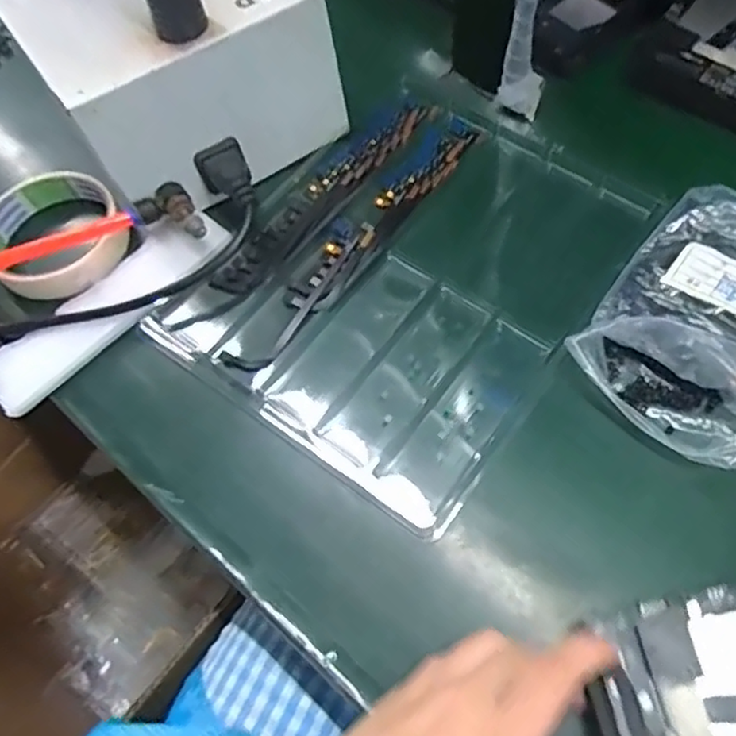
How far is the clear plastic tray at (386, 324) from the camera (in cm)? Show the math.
Edges: (535, 131), (303, 451)
Actual span: about 25.0 cm
Apparent span = sqrt((535 - 303)^2 + (451 - 131)^2) = 395 px
Focal length: about 640 px
Distance from the camera = focal length * actual span / apparent span = 640 * 25.0 / 395 = 40.5 cm
